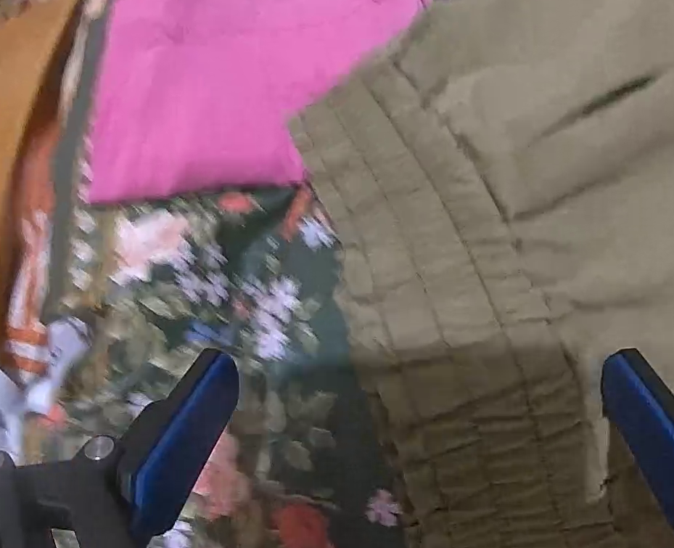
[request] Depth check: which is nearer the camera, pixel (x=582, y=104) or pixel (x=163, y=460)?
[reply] pixel (x=163, y=460)
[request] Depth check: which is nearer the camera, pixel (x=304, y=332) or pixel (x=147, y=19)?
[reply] pixel (x=304, y=332)
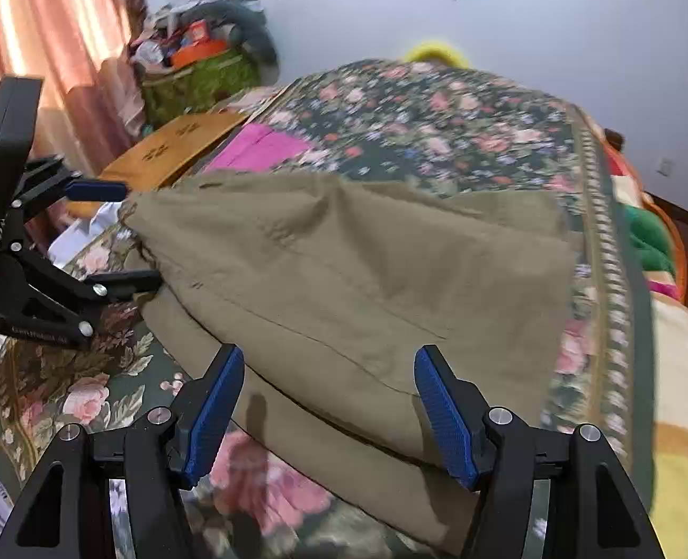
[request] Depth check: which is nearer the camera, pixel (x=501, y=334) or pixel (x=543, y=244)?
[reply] pixel (x=501, y=334)
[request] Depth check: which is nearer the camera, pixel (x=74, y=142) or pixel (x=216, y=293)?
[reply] pixel (x=216, y=293)
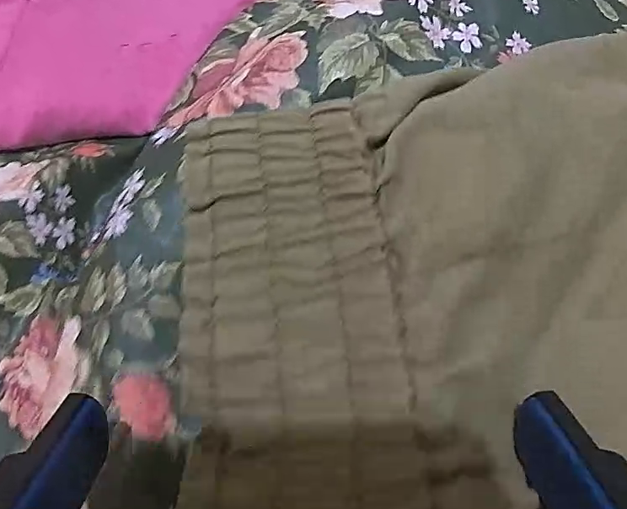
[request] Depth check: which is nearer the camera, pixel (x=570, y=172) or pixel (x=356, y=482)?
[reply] pixel (x=356, y=482)
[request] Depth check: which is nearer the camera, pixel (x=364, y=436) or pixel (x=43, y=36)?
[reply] pixel (x=364, y=436)
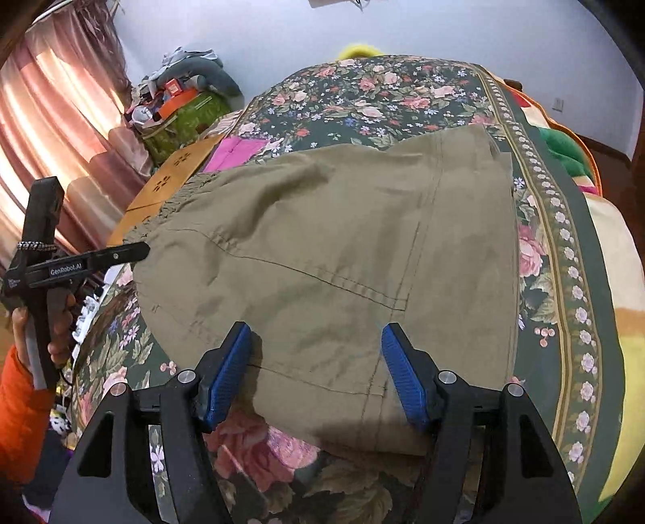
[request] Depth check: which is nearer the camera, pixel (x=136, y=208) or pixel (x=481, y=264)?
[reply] pixel (x=481, y=264)
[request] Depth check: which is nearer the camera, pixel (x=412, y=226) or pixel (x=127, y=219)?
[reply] pixel (x=412, y=226)
